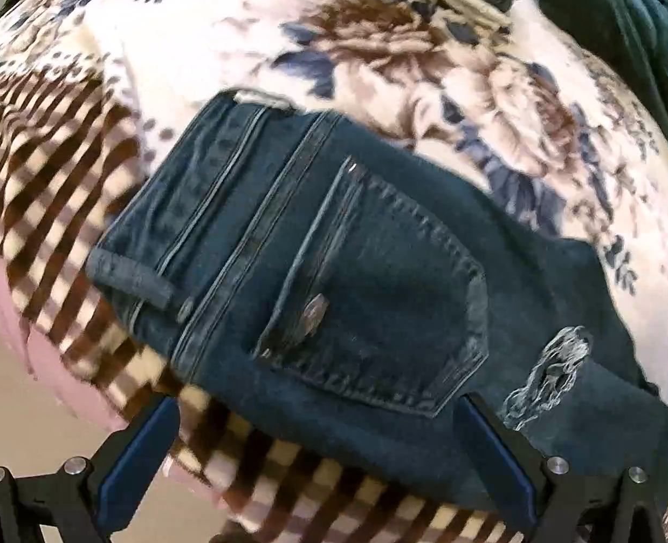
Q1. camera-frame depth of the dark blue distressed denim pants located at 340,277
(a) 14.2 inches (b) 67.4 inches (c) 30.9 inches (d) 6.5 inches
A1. d

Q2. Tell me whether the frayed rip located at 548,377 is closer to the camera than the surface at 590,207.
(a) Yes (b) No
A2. a

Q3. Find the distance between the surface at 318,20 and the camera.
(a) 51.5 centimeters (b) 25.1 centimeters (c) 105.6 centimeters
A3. b

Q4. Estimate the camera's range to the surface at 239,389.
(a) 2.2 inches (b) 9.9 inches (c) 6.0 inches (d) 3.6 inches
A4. c

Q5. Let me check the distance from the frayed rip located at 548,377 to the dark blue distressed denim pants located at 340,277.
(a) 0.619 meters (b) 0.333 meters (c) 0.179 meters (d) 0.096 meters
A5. c

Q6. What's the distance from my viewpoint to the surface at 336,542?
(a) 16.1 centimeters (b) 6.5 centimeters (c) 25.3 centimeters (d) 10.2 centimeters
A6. a

